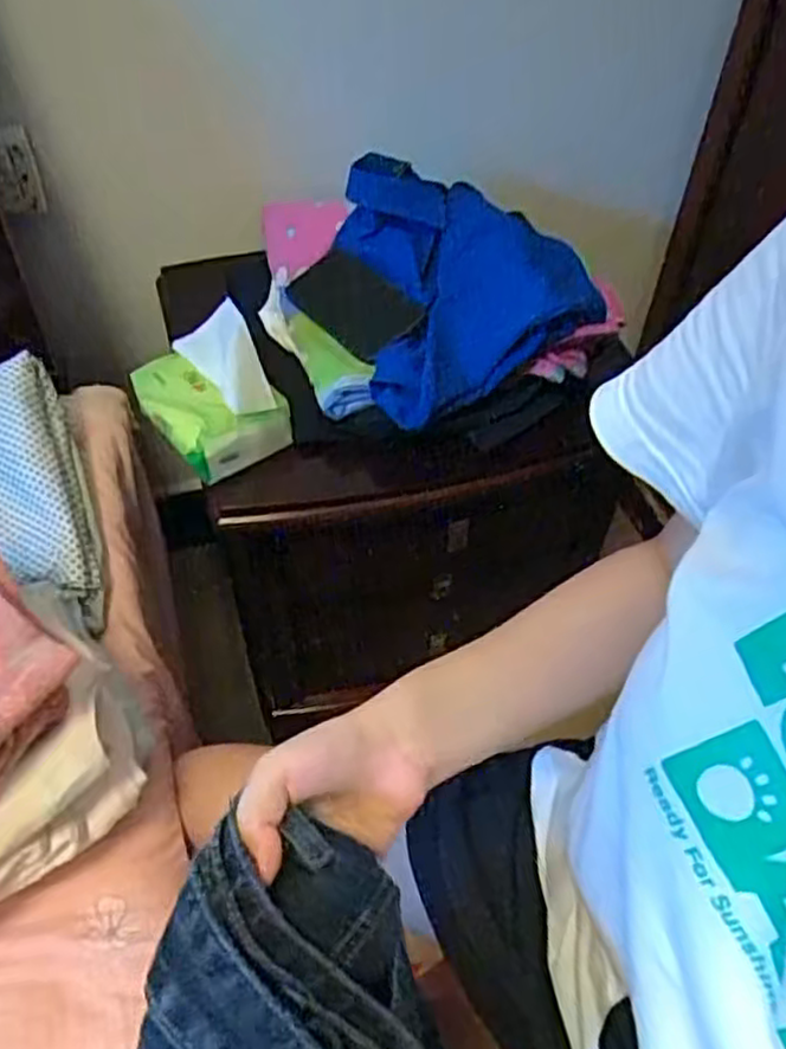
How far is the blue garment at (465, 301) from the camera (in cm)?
83.4
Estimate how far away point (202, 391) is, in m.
0.731
